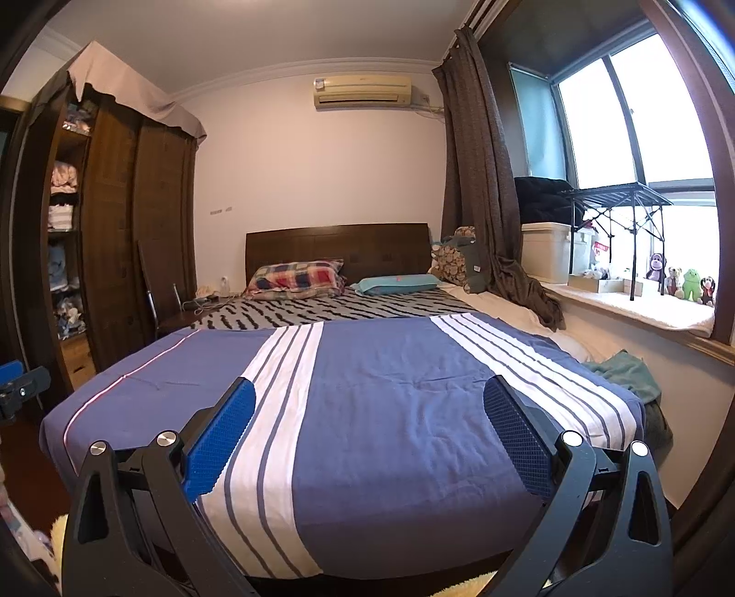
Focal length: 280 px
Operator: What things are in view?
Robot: There is a bed with pillows and a blue and white cover, a wooden wardrobe, an air conditioner, a curtain, a window with a black rack, boxes and soft toys on its sill, and two gripper jaws.
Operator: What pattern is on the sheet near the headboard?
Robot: It has black and pale zebra-like stripes.
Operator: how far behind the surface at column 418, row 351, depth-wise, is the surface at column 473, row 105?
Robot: Estimated 0.54 m.
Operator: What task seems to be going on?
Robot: Making or tidying a bed.
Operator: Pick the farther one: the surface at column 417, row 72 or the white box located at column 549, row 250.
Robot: That's the surface at column 417, row 72.
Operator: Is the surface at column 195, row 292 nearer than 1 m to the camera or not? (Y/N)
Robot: N
